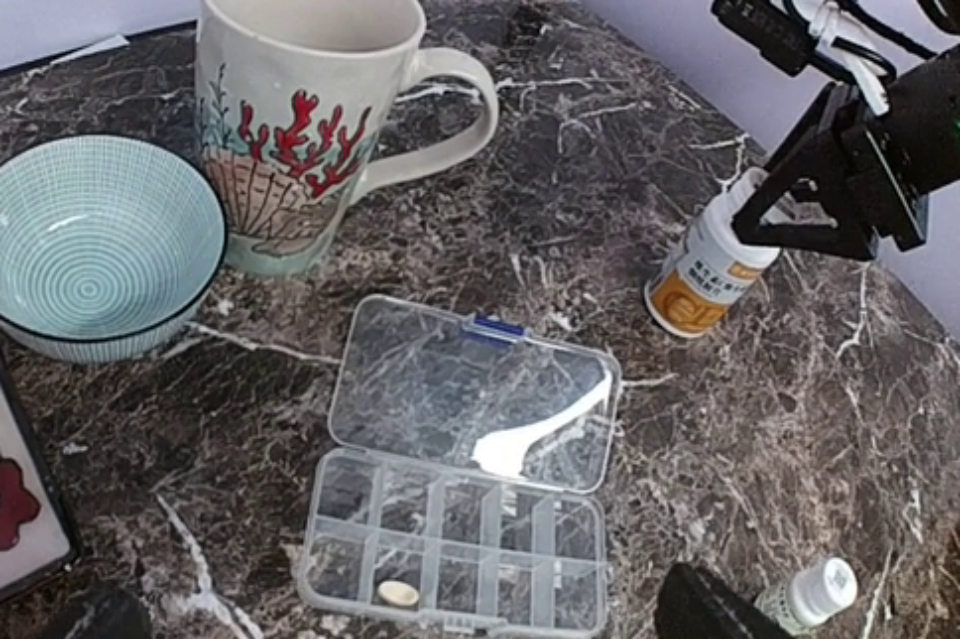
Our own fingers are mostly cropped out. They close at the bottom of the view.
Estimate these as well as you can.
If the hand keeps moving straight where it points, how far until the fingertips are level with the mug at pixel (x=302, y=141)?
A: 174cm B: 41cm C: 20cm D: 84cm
C
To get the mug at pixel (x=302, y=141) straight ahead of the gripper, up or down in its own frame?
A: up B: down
A
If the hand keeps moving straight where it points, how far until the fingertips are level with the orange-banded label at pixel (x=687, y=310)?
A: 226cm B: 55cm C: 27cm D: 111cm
C
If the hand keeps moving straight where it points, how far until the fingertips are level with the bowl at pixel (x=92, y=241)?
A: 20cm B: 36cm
A
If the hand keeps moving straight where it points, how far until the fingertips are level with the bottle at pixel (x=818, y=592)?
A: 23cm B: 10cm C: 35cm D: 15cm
B
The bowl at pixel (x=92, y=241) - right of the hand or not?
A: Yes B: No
B
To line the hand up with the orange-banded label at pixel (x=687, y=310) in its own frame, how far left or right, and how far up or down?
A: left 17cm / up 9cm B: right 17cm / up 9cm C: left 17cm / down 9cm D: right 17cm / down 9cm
D
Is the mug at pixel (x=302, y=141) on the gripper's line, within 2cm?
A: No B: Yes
A
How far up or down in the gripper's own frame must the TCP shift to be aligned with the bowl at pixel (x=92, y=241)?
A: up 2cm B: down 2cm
B
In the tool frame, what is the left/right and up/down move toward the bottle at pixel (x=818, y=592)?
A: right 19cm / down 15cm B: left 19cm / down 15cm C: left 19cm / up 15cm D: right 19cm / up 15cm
A
